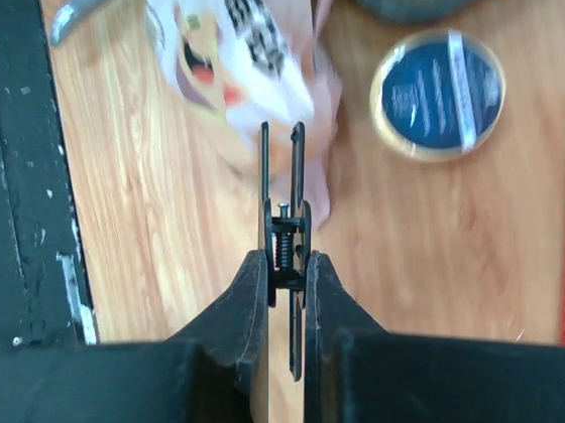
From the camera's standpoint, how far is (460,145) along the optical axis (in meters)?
0.346

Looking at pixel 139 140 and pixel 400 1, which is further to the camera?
pixel 139 140

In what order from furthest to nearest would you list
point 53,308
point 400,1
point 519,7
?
point 53,308 > point 519,7 > point 400,1

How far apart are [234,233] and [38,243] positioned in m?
0.196

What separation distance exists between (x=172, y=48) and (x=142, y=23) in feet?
0.445

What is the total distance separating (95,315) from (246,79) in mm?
301

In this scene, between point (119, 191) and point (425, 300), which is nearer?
point (425, 300)

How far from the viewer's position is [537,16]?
37.6 cm

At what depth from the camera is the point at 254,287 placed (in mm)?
110

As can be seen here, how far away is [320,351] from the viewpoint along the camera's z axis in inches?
2.73

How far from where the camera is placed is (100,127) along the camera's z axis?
42.2 cm

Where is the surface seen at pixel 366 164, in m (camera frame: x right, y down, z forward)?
(0.076, -0.043, 0.393)

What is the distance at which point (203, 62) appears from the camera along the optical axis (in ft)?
0.956

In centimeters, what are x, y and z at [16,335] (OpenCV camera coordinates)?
(-26.1, 12.2, 42.3)

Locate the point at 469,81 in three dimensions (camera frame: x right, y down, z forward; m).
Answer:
(0.150, -0.105, 0.345)

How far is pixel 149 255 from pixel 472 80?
0.324 metres

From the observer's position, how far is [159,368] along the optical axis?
33 mm

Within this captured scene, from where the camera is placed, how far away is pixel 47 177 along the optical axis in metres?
0.426

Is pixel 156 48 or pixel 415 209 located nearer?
pixel 156 48

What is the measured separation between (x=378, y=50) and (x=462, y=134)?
11.2cm

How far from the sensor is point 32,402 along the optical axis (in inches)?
1.23

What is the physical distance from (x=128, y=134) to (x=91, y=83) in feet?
0.211

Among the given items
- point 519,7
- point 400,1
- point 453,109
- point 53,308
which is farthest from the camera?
point 53,308
